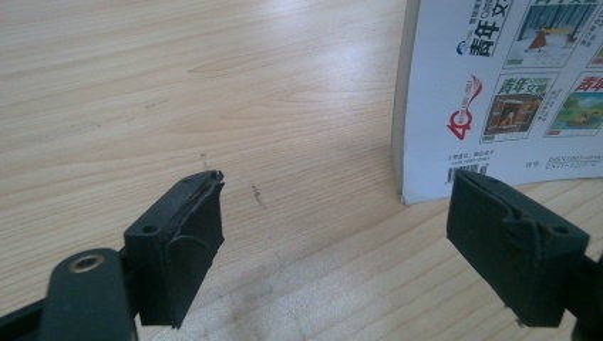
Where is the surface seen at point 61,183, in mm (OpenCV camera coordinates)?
(-126, 8, 162)

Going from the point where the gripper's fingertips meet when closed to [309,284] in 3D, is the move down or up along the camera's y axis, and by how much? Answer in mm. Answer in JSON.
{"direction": "down", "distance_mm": 44}

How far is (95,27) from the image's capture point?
0.829ft

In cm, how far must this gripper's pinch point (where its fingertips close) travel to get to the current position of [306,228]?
4.5

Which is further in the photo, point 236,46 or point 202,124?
point 236,46

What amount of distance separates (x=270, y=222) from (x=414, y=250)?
70 millimetres

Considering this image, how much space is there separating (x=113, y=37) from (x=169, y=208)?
23.9 centimetres

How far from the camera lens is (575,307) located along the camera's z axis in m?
0.063

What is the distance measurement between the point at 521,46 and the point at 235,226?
5.92 inches

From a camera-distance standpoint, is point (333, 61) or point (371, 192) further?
point (333, 61)

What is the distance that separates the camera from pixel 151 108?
0.197m

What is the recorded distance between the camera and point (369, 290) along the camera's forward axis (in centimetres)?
13.4

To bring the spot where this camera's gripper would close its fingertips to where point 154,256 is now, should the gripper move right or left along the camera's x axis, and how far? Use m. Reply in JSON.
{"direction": "left", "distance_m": 0.040}

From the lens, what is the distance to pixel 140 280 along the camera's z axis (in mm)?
63

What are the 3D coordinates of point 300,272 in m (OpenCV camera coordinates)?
(0.000, 0.046, 0.138)

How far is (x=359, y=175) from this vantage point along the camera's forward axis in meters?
0.170

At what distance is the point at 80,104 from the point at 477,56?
8.97 inches

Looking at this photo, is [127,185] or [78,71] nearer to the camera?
[127,185]

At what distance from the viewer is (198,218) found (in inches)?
3.01

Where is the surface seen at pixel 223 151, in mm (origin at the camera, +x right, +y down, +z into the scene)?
(-44, -11, 178)

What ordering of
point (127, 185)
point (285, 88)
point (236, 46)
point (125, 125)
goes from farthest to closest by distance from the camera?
point (236, 46) > point (285, 88) > point (125, 125) > point (127, 185)

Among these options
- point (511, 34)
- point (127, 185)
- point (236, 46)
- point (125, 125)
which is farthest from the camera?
point (236, 46)

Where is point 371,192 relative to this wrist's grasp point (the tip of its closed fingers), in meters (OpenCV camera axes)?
(0.027, 0.005, 0.052)

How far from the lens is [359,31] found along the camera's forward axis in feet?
0.843

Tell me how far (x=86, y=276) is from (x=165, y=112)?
156 mm

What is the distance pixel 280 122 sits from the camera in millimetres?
193

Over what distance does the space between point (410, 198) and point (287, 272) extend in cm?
7.4
